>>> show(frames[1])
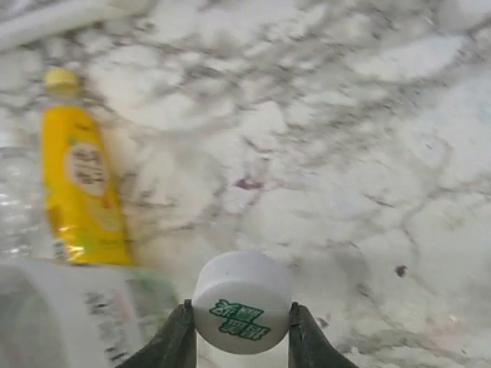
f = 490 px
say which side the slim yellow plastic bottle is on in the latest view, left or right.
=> left
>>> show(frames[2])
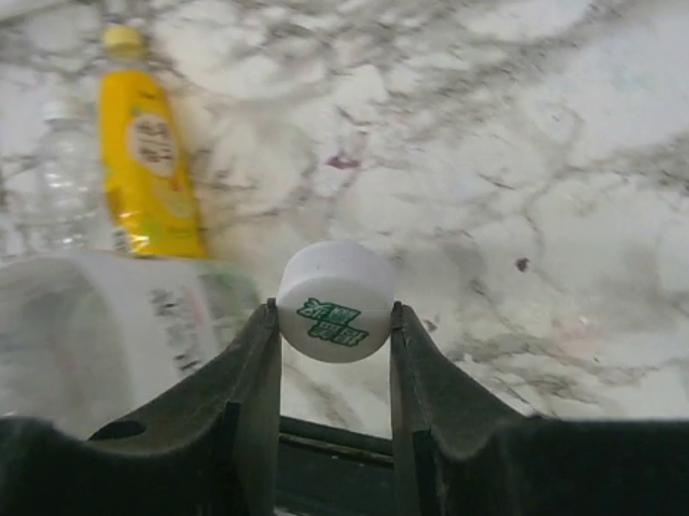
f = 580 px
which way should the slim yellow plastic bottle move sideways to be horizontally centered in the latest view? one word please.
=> right
